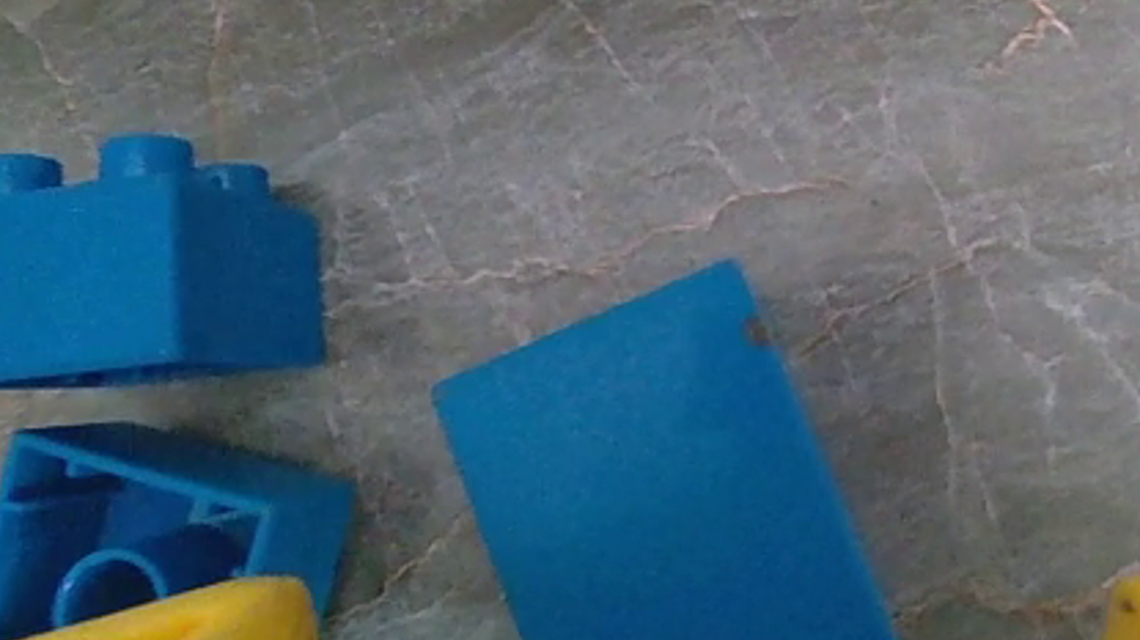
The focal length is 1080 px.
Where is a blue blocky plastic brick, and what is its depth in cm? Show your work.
Location: (674, 550)
Edges: (510, 602), (829, 475)
Size in pixels = sqrt((829 - 510)^2 + (602 - 475)^2) = 343 px
Physical size ≈ 3.1 cm
Distance from the camera = focal length * physical size / size in pixels = 1080 * 3.1 / 343 = 9.8 cm
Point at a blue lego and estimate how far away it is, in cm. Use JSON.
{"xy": [119, 517], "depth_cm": 12.7}
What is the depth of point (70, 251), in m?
0.108
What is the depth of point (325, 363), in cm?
13.5
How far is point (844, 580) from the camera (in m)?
0.095
